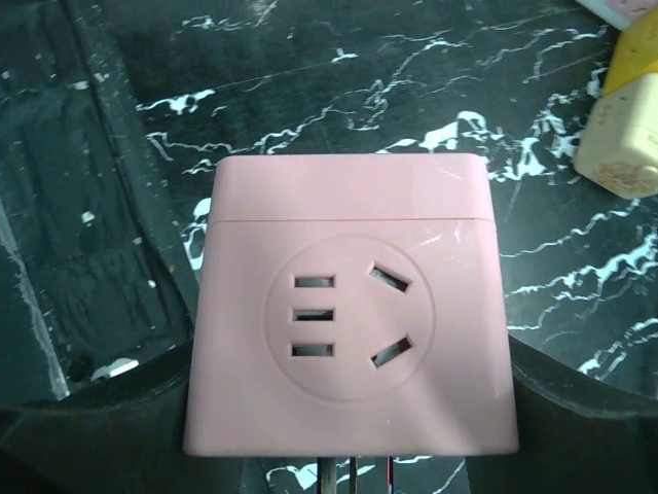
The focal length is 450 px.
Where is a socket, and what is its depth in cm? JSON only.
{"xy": [350, 359], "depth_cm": 7.9}
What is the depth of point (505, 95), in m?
0.32
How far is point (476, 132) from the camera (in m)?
0.31
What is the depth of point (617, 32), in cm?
34.1
